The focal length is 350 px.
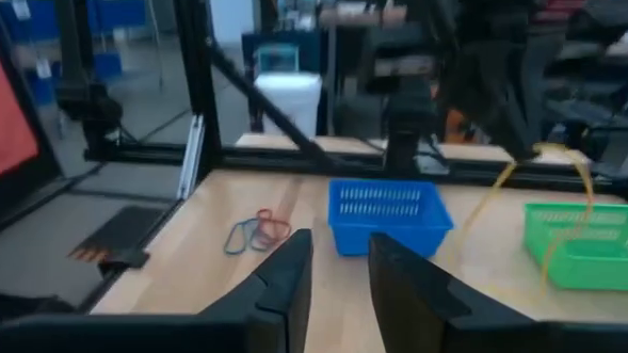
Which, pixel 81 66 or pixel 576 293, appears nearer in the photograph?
pixel 576 293

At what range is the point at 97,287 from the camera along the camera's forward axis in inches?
15.94

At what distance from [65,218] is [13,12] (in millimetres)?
1857

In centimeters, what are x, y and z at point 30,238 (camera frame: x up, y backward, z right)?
(-33.3, -181.9, -153.0)

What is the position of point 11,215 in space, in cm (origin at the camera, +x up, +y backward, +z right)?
(-23.1, -197.9, -177.5)

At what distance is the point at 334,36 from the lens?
255.9 cm

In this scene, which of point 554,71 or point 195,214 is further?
point 195,214

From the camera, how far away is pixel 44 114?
3.122 metres

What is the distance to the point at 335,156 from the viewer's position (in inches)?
25.82

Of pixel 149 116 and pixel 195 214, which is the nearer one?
pixel 195 214

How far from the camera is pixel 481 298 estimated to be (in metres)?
0.066

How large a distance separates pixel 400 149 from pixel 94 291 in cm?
48.9

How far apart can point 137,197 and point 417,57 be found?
2294 mm

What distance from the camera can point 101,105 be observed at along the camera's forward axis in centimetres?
64.8

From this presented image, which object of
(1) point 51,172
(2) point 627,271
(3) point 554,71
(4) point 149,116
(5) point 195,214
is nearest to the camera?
(3) point 554,71

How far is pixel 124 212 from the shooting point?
2.021 meters

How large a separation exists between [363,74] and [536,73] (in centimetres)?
11.3

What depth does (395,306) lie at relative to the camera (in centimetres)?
8.2

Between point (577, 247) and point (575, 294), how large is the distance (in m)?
0.103

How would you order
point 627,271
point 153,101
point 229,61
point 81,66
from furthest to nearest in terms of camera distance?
point 153,101 > point 81,66 > point 229,61 > point 627,271

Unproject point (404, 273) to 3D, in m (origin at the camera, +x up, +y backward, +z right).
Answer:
(-0.022, -0.076, 0.020)

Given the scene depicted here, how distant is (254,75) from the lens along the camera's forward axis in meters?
2.541

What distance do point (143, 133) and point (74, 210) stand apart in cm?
110.8
